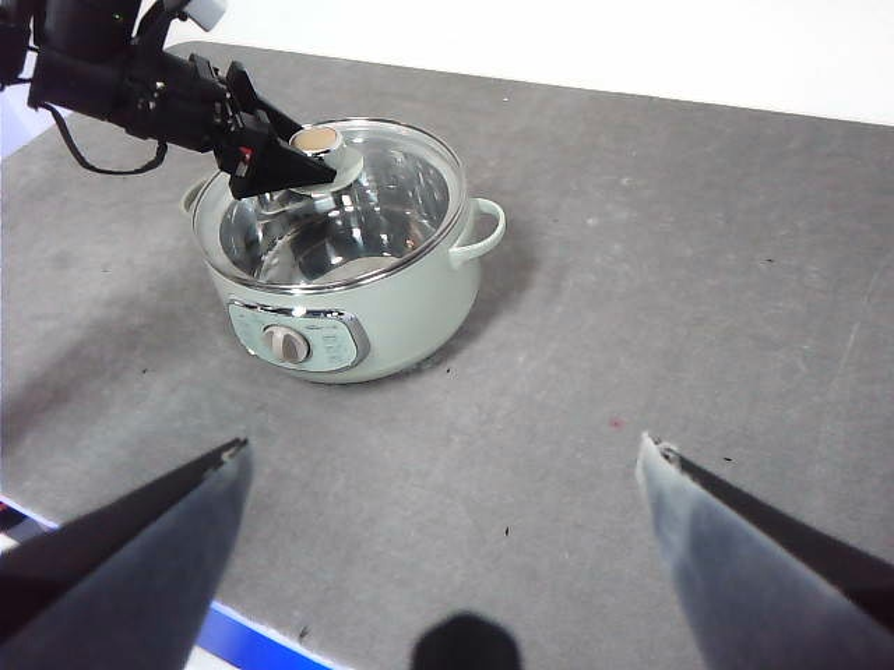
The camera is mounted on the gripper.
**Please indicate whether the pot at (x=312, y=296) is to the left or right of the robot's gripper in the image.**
Left.

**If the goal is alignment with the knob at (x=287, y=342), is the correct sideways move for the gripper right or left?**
Left.

